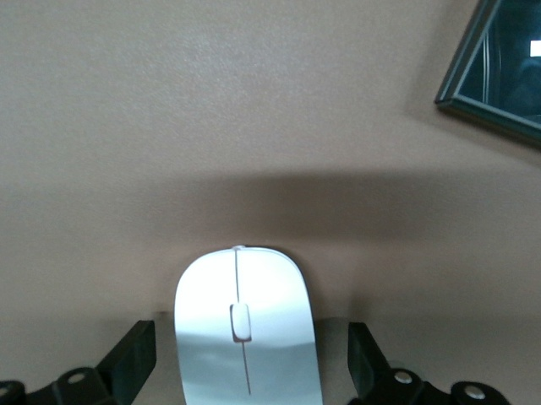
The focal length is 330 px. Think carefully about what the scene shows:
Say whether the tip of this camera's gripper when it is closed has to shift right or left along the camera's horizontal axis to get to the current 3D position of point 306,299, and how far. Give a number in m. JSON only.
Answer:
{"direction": "right", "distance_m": 0.024}

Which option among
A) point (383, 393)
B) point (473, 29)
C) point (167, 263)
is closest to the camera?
point (383, 393)

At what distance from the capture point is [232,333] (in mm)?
136

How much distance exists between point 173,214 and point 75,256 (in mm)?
52

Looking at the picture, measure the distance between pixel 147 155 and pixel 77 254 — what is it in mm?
58

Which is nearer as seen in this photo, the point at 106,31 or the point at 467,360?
the point at 106,31

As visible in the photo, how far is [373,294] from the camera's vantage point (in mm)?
147

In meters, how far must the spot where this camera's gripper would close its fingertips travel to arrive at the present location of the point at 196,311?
0.039

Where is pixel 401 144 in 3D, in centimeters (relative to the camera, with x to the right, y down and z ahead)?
(5.2, -2.5, 13.3)

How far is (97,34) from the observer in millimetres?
129

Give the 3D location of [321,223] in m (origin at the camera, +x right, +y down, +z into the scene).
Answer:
(0.021, 0.007, 0.141)

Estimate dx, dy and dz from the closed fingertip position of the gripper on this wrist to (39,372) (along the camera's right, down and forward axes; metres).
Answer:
(-0.108, 0.022, 0.001)

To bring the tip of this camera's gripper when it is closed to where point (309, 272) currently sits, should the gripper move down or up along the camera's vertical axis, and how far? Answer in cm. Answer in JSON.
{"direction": "up", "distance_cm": 3.3}

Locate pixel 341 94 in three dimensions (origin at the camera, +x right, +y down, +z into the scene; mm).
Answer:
(27, -45, 130)

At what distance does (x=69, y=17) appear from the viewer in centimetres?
12.8

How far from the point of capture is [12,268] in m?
0.153

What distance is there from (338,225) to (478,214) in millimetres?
59

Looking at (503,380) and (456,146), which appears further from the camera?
(503,380)

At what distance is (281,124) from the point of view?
0.437ft

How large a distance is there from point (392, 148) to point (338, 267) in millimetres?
56

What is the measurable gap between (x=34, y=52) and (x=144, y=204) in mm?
75

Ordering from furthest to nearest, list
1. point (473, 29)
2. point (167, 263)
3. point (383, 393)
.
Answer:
point (167, 263)
point (473, 29)
point (383, 393)

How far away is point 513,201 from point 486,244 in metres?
0.021

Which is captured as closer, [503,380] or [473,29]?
[473,29]

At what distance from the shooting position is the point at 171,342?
6.21 inches

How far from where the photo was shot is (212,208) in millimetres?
142

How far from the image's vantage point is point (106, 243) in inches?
5.83
